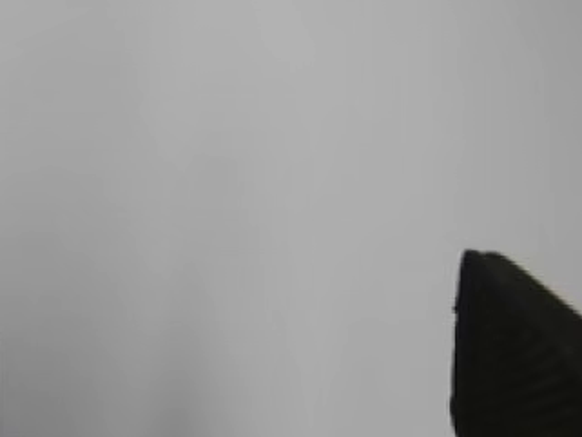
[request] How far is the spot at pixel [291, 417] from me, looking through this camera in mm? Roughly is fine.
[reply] 358
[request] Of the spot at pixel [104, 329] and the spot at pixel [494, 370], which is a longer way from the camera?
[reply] spot at pixel [104, 329]
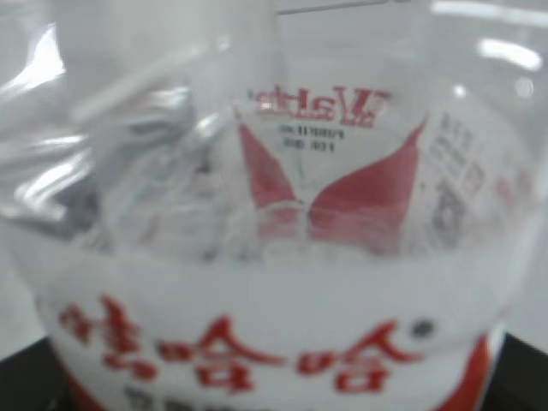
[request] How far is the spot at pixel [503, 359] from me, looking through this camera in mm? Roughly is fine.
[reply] 68
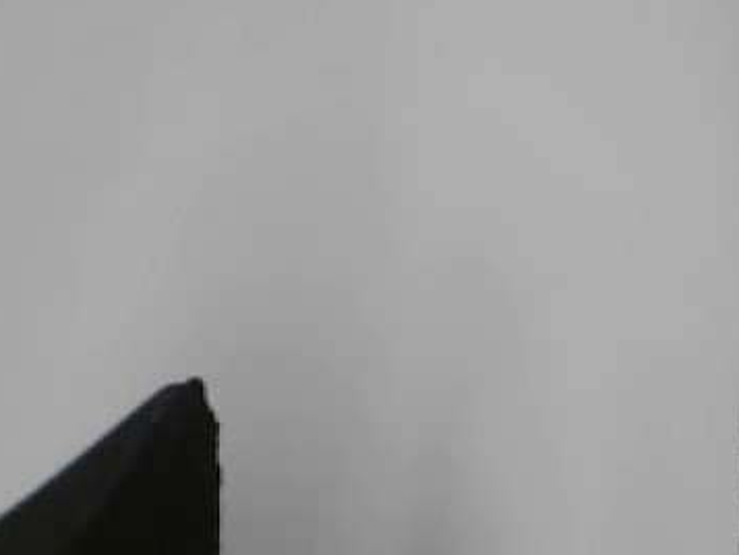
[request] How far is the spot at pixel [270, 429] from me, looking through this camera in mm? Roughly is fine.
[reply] 372
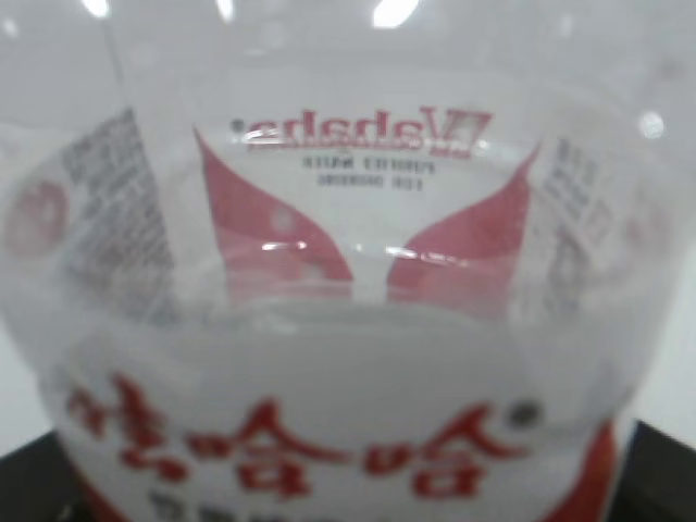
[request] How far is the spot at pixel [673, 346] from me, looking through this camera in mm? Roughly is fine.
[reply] 257
